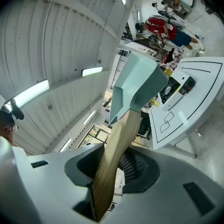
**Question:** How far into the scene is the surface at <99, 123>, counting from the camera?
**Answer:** 515.9 centimetres

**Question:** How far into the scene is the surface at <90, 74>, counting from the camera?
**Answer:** 200.2 centimetres

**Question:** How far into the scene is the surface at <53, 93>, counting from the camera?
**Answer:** 142.7 centimetres

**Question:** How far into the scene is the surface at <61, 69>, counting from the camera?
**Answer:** 131.6 centimetres

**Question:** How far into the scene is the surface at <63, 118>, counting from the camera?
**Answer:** 221.2 centimetres

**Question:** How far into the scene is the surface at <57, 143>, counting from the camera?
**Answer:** 210.4 centimetres

